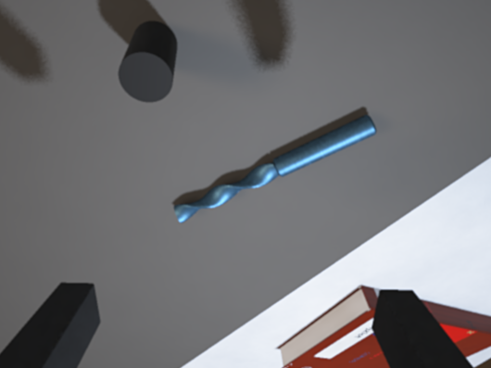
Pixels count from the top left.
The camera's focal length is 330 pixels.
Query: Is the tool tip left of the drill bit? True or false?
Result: true
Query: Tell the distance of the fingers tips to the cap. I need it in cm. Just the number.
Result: 8
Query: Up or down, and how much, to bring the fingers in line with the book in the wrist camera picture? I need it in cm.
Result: down by 19
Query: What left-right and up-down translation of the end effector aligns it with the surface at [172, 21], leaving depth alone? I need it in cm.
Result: left by 3, up by 8
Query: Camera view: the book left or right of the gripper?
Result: right
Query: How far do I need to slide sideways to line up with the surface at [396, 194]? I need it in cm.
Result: right by 10
